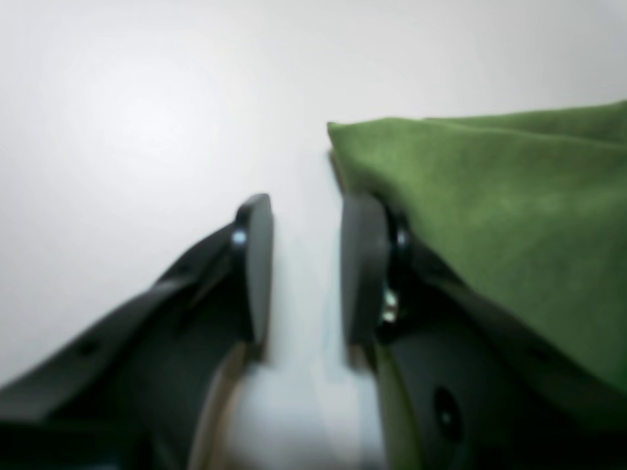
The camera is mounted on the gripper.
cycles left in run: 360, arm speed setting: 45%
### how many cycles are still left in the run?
There are 360 cycles left.

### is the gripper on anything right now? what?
The right finger is up against the edge of a green cloth, but I can't tell if it's actually gripping it.

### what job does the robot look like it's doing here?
handling or folding cloth

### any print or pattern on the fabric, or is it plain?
The visible part of the fabric is plain, with no print.

### Which one is closer up, the spot at (285, 113) or the spot at (624, 90)?
The spot at (285, 113).

### How far is the spot at (18, 177) from where the picture was taken? No need to be exact. Spell it out.
Eleven centimetres.

### What's the distance from my viewpoint to the t-shirt located at (506, 228)? No need to be exact. Spell it out.
Fourteen centimetres.

